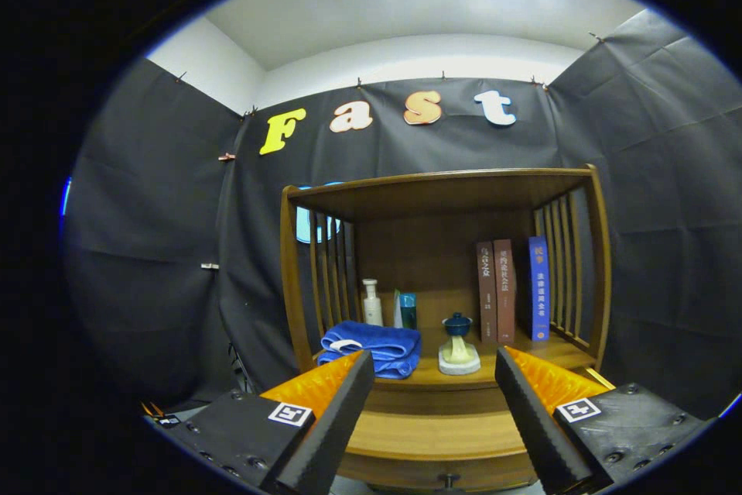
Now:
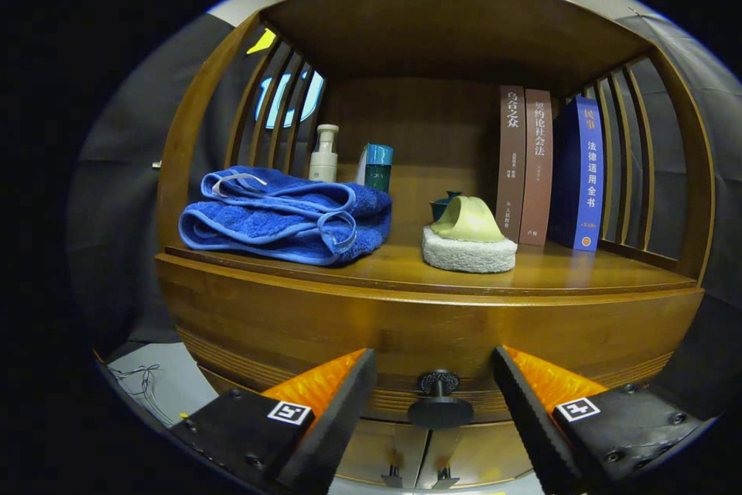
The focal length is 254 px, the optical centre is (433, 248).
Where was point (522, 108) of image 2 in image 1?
[491, 258]
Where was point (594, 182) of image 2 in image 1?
[542, 299]
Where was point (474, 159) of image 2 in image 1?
[468, 280]
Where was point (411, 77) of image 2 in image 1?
[414, 217]
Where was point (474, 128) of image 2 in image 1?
[466, 255]
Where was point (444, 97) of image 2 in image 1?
[441, 233]
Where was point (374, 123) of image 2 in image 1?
[396, 259]
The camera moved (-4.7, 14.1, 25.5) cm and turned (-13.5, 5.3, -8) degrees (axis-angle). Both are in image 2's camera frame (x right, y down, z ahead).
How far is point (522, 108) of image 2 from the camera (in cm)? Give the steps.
In image 1: (491, 258)
Lens distortion: too large to triangulate
Depth by eye: about 28.9 cm
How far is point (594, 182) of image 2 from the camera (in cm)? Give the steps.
In image 1: (542, 299)
Lens distortion: too large to triangulate
Depth by eye: about 29.1 cm
